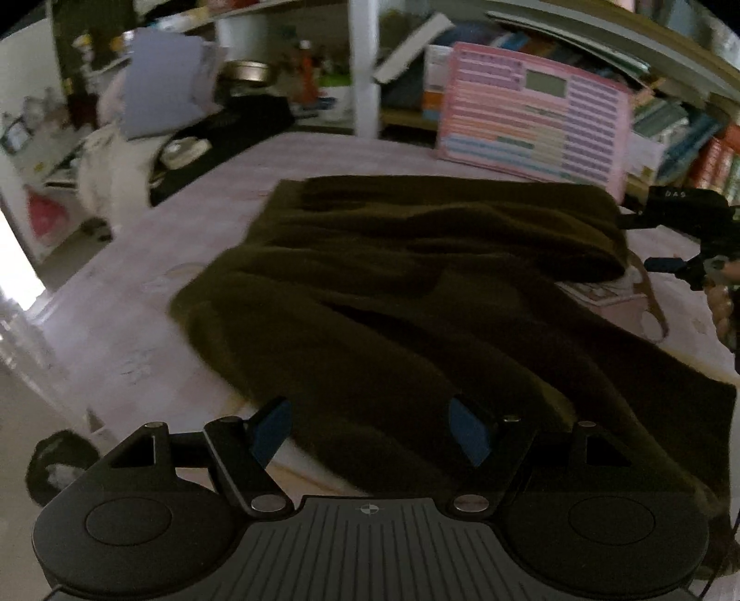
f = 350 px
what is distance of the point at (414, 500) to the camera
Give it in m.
0.061 m

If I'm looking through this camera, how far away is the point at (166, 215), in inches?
16.2 in

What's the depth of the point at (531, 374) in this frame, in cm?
20.5 cm

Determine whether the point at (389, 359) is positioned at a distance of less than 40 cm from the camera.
yes

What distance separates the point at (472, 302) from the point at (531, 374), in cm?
7.4 cm

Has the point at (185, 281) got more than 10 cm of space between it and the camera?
yes

